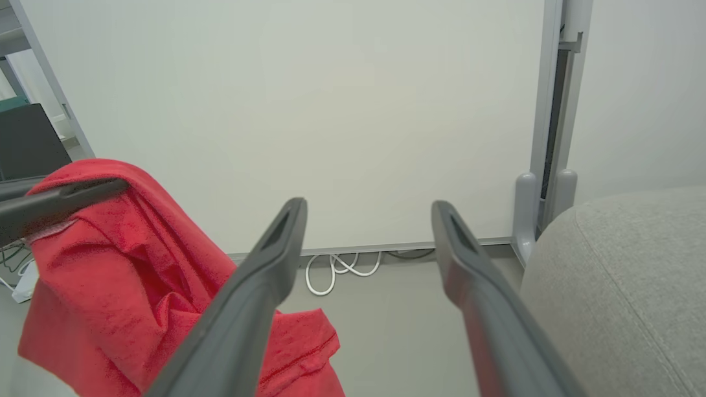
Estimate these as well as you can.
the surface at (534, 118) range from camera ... 23.1 in
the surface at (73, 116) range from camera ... 28.2 in
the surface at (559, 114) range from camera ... 22.9 in
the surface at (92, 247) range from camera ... 6.7 in
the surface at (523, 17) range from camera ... 19.9 in
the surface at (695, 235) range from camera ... 10.2 in
